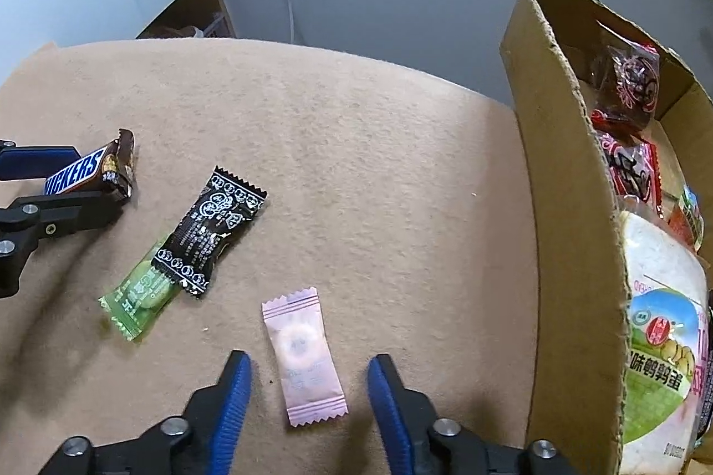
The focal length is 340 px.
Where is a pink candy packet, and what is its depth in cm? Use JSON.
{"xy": [304, 363], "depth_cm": 12.1}
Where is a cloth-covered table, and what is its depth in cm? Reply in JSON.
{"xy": [359, 147], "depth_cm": 14.4}
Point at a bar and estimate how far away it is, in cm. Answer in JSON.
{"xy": [87, 174], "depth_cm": 13.4}
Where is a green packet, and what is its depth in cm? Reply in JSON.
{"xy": [140, 296], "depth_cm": 13.2}
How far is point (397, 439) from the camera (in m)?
0.08
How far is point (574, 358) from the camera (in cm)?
8.4
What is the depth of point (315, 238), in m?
0.14
